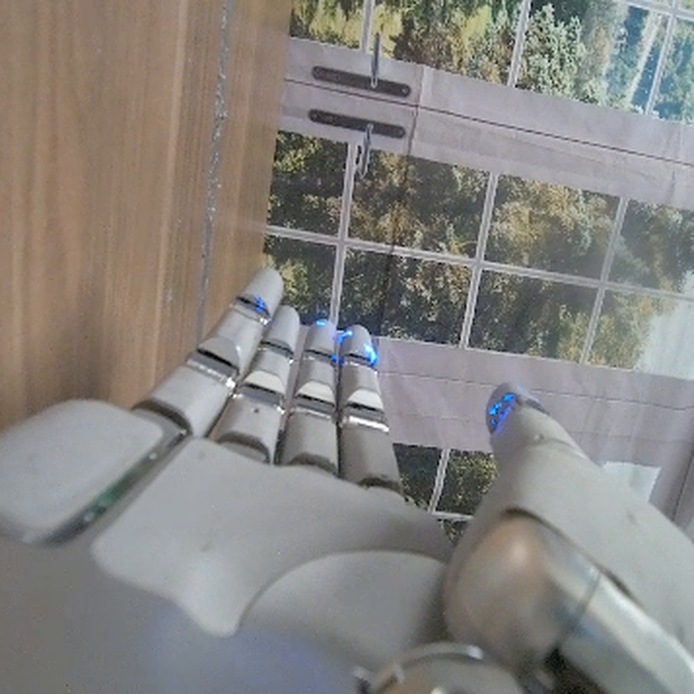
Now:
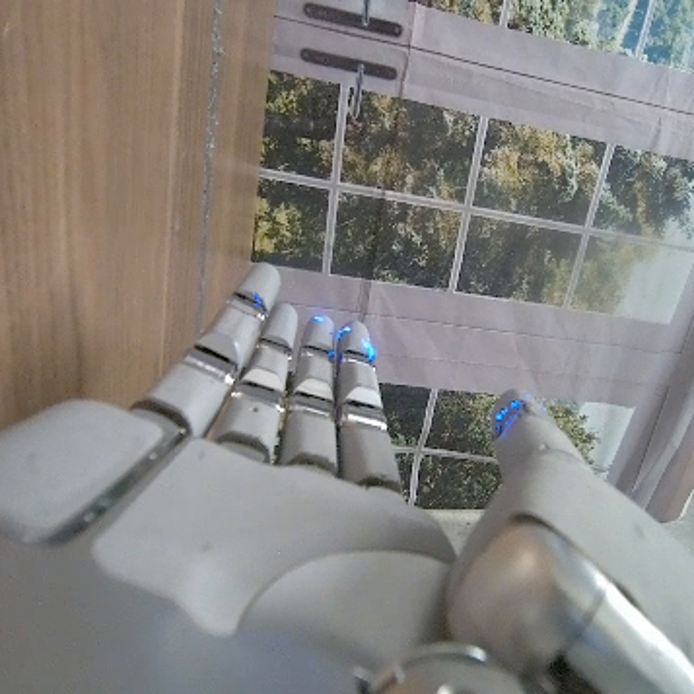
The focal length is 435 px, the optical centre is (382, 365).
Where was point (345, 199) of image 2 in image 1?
[352, 255]
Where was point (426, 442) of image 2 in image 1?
[438, 505]
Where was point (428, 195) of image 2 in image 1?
[438, 250]
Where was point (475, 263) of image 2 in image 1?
[487, 318]
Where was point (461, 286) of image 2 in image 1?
[473, 342]
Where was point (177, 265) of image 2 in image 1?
[170, 336]
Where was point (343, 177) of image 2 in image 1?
[350, 234]
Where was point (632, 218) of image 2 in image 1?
[649, 271]
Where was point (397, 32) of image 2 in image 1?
[405, 92]
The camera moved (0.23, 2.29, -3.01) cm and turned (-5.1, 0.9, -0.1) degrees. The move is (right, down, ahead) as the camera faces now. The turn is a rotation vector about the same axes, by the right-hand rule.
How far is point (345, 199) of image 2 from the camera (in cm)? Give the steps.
Same point in image 1: (352, 255)
Lens distortion: small, but non-square pixels can throw off triangulation
Depth by eye ≈ 61.0 cm
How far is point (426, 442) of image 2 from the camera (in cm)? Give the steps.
Same point in image 1: (438, 505)
Lens distortion: small, but non-square pixels can throw off triangulation
Depth by eye ≈ 75.4 cm
